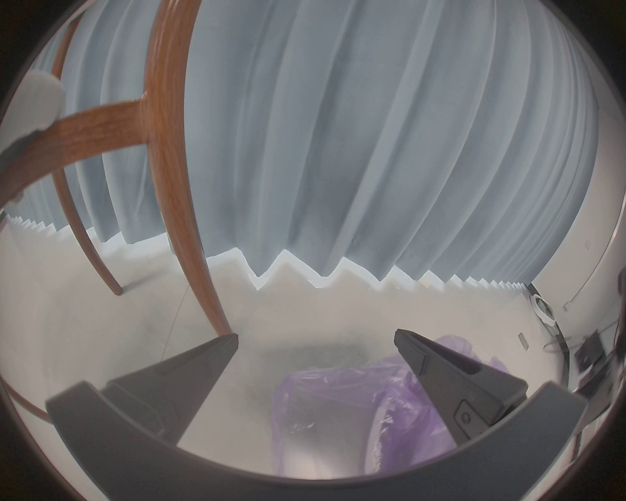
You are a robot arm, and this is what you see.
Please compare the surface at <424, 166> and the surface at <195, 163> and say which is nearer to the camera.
surface at <195, 163>
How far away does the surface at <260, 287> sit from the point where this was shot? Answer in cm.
44.4
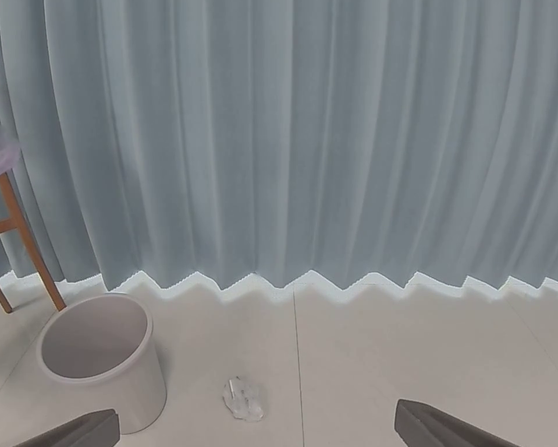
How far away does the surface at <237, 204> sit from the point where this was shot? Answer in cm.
83.7
